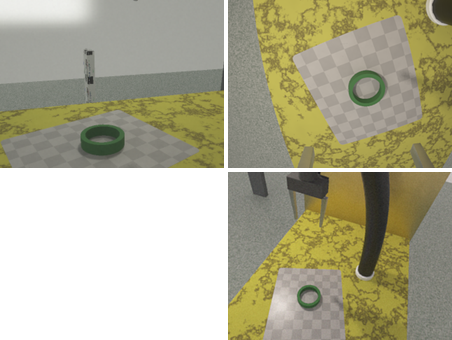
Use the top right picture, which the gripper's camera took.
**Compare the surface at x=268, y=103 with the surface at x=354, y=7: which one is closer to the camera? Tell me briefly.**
That's the surface at x=354, y=7.

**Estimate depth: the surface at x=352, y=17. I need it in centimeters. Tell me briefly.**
About 36.8 cm.

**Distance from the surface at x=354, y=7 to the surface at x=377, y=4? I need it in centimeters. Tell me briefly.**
It comes to 5.7 cm.

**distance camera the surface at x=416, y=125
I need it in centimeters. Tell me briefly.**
Maybe 51.3 cm.

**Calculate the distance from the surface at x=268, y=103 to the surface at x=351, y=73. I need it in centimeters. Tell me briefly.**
Around 138.0 cm.

